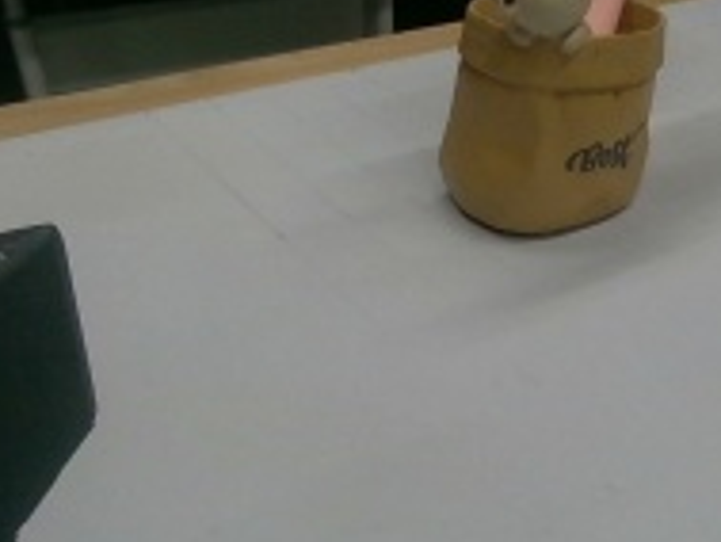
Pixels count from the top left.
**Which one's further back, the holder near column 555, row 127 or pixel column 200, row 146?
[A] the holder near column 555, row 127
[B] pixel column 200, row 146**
B

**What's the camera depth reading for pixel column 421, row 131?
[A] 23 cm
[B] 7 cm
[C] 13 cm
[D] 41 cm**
D

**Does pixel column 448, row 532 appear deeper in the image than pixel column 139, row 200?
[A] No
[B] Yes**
A

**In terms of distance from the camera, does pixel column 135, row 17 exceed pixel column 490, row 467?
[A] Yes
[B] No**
A

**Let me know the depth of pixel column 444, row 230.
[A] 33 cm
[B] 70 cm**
A

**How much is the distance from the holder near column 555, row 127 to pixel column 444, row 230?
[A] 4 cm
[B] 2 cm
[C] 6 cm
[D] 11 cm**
C

